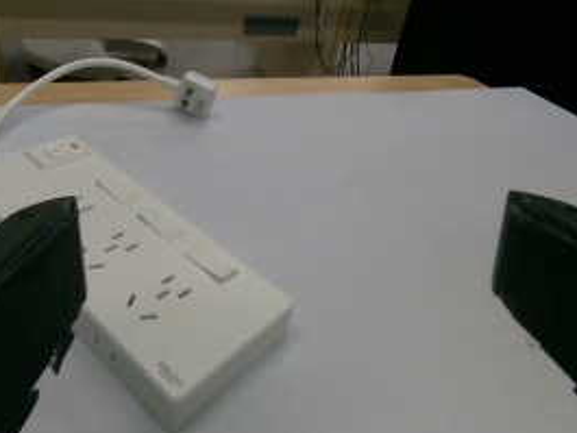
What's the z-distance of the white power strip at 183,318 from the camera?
23.2 cm

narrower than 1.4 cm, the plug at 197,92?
no

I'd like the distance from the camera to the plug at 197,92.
44.4 cm

